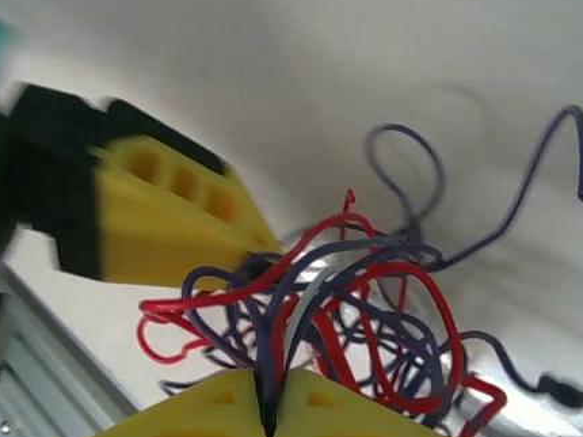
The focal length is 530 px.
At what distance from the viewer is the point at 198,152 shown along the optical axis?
152 millimetres

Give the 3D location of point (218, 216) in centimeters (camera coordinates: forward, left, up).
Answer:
(15.4, 2.1, 0.1)

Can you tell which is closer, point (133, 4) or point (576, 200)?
point (576, 200)

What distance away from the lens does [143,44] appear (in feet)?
0.813

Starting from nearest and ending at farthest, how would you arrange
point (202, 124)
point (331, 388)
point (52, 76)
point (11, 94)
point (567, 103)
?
1. point (331, 388)
2. point (567, 103)
3. point (202, 124)
4. point (52, 76)
5. point (11, 94)

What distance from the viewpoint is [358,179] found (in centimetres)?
19.1

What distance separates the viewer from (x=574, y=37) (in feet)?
0.490

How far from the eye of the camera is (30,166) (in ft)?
0.438

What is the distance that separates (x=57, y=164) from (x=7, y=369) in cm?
28.3

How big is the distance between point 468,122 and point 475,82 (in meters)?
0.012

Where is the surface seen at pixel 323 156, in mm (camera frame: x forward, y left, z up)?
(198, -12, 23)

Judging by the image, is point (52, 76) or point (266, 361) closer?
point (266, 361)

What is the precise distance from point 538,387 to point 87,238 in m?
0.142

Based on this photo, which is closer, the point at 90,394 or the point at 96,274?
the point at 96,274

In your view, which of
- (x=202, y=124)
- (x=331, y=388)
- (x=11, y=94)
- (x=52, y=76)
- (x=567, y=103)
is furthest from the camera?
(x=11, y=94)

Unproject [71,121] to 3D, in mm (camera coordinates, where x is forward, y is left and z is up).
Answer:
(133, 56, 25)

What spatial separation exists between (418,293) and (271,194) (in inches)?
2.71

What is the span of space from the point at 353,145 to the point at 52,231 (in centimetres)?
10.4

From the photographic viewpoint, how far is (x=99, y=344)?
0.288 meters

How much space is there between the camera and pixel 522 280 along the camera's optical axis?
16.3 cm

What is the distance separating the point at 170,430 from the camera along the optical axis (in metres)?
0.070

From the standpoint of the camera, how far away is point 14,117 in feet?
0.417

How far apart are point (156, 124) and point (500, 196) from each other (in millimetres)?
104
